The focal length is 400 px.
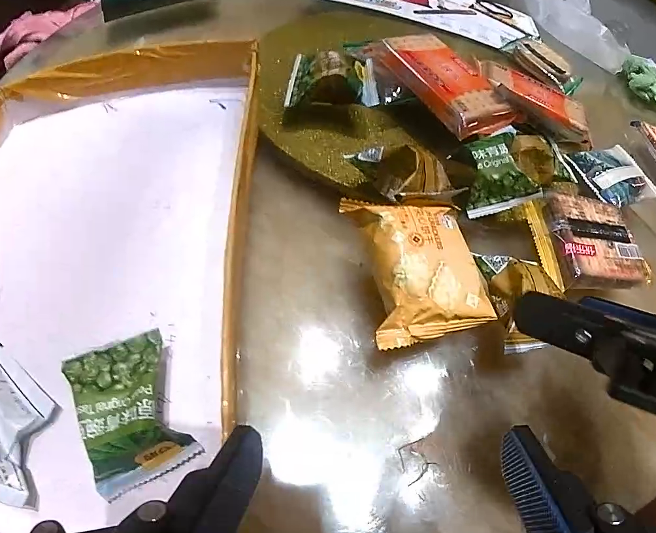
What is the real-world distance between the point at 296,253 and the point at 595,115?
0.41 metres

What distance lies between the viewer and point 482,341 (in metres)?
0.23

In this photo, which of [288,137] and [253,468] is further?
[288,137]

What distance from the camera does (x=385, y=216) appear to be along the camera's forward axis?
0.19 metres

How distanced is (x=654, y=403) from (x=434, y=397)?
13.4 centimetres

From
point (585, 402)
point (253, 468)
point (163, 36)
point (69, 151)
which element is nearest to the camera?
point (253, 468)

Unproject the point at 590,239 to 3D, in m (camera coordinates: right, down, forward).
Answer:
(0.166, -0.024, 0.219)

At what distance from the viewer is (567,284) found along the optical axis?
0.685 feet

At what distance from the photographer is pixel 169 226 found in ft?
0.68

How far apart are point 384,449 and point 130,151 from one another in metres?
0.24

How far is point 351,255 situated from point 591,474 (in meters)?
0.21

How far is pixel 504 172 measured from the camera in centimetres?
22.2

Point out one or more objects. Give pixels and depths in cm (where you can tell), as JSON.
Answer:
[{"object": "gold-edged tray", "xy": [232, 261], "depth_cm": 16.0}, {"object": "silver-white packet", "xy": [2, 428]}, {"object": "green pea packet", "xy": [123, 414], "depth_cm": 13.5}]

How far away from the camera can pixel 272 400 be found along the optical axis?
19.7cm

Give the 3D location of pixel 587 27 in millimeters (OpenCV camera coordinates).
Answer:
(341, -361, 408)

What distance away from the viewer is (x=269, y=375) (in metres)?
0.20

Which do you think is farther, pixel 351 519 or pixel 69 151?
pixel 69 151

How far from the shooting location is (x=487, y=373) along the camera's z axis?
21.4 centimetres
